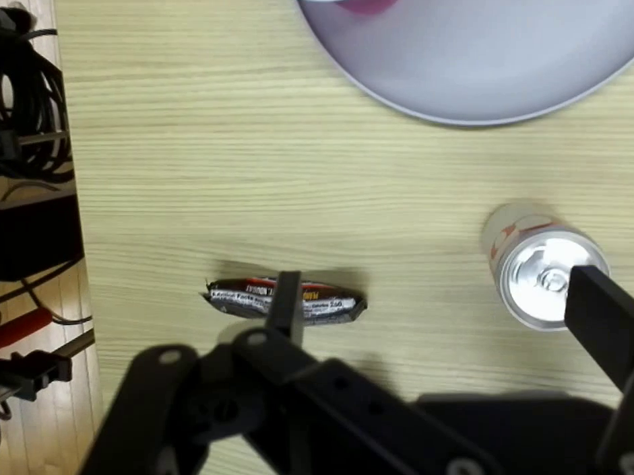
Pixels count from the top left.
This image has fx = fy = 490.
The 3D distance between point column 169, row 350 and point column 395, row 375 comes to 12.2 inches.
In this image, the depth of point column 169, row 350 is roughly 4.3 inches.
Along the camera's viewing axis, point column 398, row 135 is 13.9 inches out.
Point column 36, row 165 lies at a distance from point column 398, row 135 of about 13.8 inches.
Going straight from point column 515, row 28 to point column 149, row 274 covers 13.2 inches.
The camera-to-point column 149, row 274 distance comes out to 16.6 inches.
